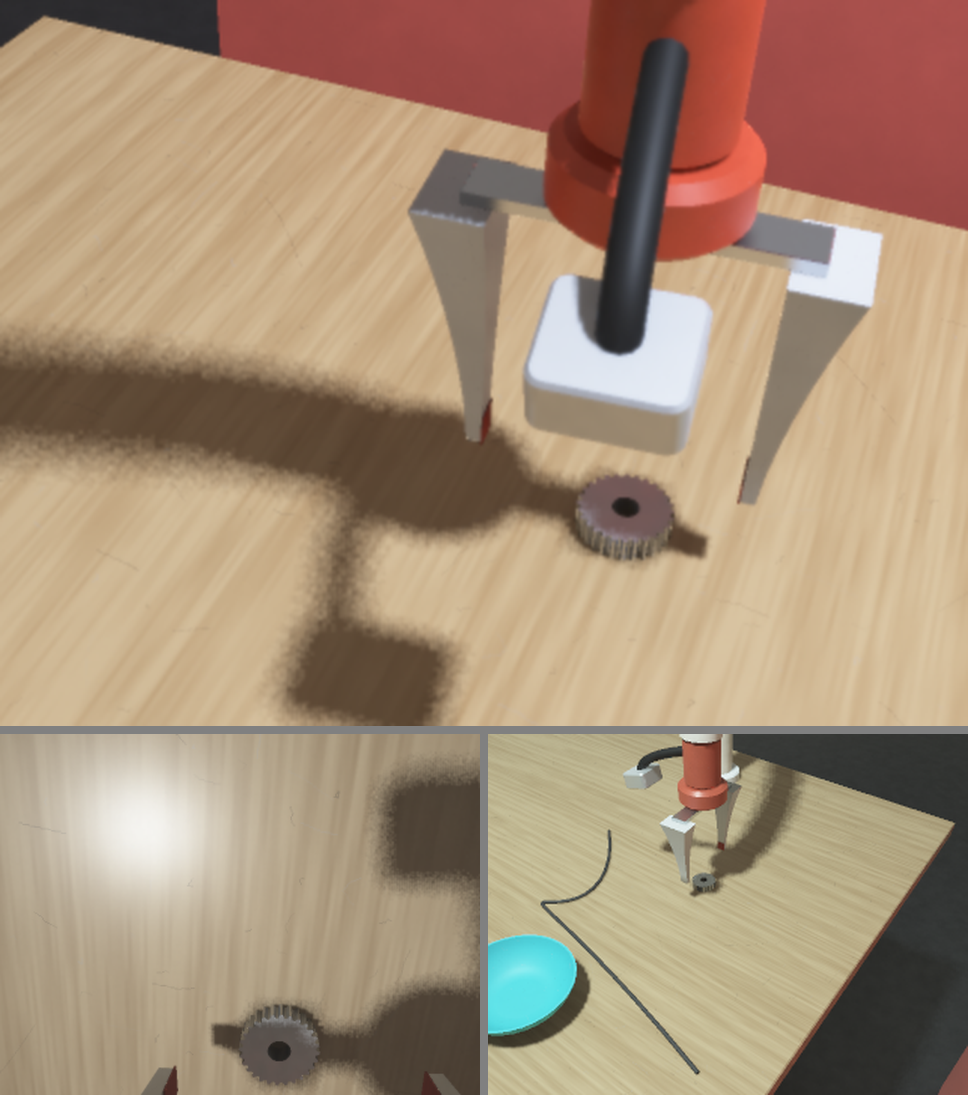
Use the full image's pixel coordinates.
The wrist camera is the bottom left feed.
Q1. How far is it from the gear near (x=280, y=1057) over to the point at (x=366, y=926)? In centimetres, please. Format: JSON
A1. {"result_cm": 7.7}

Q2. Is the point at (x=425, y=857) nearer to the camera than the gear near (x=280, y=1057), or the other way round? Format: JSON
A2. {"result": "point at (x=425, y=857)"}

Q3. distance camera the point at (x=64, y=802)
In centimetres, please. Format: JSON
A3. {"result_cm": 15.5}

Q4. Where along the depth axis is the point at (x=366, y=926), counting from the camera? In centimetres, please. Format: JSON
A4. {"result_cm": 15.3}

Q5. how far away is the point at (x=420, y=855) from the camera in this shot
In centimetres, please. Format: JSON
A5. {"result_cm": 14.3}

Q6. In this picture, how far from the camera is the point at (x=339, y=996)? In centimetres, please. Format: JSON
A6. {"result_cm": 16.2}

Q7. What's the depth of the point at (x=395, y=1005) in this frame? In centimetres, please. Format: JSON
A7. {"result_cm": 16.0}

